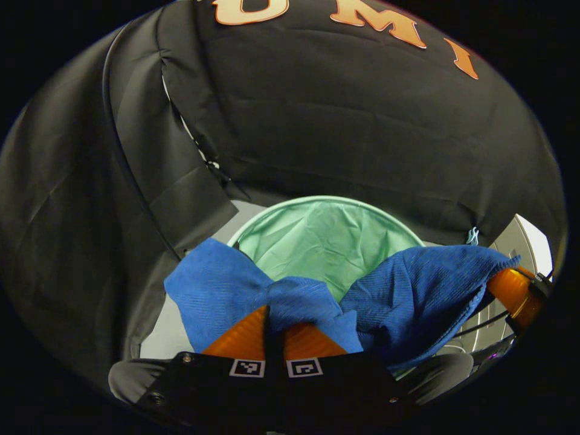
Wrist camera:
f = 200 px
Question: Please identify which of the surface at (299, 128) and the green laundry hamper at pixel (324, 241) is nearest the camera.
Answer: The green laundry hamper at pixel (324, 241) sits closer.

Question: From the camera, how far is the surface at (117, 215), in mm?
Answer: It's about 474 millimeters away.

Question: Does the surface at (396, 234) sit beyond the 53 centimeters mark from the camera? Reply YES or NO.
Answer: NO

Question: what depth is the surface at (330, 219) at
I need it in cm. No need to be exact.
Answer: 40 centimeters or so.

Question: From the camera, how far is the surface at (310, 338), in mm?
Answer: The surface at (310, 338) sits about 97 millimeters away.

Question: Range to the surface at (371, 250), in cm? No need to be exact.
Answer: That's 41 centimeters.

